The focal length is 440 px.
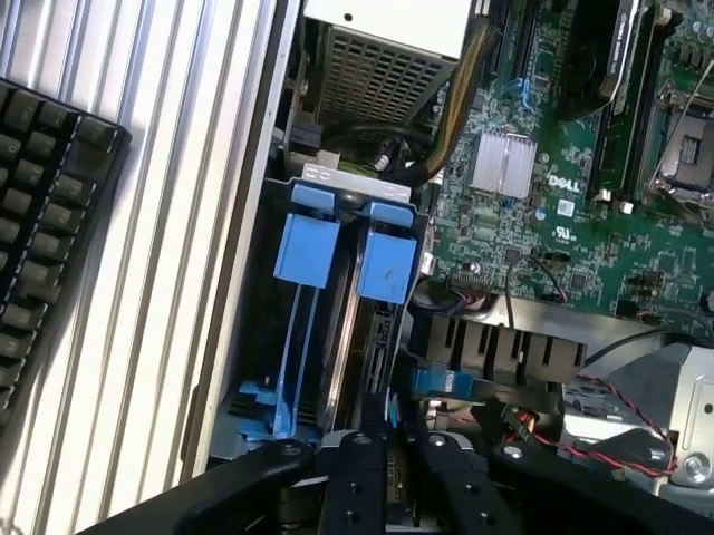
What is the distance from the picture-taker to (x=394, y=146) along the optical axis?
321 mm

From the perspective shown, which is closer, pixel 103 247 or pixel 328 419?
pixel 328 419

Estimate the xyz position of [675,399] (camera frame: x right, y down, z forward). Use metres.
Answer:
(0.192, 0.077, 0.261)

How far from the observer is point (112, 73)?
0.308 metres

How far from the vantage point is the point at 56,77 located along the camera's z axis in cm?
30.2

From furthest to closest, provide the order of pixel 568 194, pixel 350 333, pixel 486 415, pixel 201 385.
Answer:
pixel 568 194 → pixel 486 415 → pixel 350 333 → pixel 201 385

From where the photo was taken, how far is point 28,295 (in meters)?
0.280

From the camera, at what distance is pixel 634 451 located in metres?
0.207

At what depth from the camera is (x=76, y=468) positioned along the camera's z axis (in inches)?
12.43

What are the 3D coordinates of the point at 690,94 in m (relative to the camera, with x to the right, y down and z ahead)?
(0.264, -0.141, 0.344)

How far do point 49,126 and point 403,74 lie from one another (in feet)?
0.740

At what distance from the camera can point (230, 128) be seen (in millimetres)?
322

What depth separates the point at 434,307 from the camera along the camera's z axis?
310 mm

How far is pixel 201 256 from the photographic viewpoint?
12.68 inches

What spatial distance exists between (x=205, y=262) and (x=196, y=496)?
0.851 ft

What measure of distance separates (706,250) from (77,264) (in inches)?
18.96

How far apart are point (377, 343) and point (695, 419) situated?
219mm

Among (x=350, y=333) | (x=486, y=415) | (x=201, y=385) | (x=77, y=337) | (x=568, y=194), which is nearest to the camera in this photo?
(x=201, y=385)

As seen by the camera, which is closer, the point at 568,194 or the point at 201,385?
the point at 201,385

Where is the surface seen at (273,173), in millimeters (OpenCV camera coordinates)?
(-35, -43, 189)

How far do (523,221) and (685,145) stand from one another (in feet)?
0.499

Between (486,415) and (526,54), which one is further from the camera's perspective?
(526,54)
